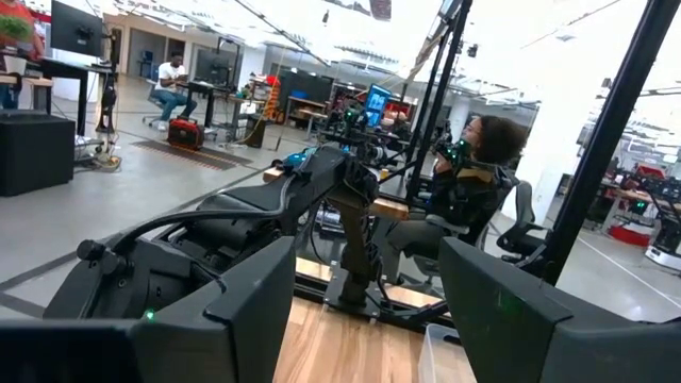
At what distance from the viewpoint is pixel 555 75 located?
4.550 m

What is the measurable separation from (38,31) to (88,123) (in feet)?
3.449

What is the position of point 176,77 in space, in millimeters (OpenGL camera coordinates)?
(-2503, 1760, -5141)

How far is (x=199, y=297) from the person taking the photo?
6.7 centimetres

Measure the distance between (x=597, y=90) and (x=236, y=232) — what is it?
5.421 meters

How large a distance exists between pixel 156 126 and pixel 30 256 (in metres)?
3.783

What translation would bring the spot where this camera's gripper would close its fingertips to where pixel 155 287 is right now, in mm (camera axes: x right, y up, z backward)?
(-142, -47, -132)

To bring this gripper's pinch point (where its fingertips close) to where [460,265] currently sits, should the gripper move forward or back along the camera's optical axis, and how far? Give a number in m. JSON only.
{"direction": "back", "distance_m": 0.019}

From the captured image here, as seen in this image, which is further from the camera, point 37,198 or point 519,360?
point 37,198

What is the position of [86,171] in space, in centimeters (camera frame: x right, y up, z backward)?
(-257.8, 22.6, -343.4)

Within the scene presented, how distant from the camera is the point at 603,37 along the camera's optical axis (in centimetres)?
421.3

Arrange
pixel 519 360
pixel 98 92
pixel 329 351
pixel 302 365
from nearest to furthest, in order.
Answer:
1. pixel 519 360
2. pixel 302 365
3. pixel 329 351
4. pixel 98 92

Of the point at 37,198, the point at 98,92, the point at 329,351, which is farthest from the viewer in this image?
the point at 98,92

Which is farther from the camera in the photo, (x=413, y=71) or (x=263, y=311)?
(x=413, y=71)

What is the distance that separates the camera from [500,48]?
479.6 centimetres

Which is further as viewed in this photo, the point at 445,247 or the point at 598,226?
the point at 598,226

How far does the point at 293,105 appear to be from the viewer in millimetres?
5474

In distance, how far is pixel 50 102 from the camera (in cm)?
329.5

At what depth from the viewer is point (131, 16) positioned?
16.973 feet

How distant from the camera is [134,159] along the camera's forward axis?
4158mm

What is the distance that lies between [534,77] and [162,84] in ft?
17.603

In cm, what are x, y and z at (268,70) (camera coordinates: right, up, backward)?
(-116.1, 193.8, -539.0)

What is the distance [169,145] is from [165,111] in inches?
22.48

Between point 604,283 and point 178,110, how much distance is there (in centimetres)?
621.7

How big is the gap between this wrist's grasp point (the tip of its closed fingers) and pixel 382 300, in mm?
715

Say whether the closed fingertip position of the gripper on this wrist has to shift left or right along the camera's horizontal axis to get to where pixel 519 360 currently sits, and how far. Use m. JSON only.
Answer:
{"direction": "right", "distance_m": 0.025}

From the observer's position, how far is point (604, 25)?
4171 millimetres
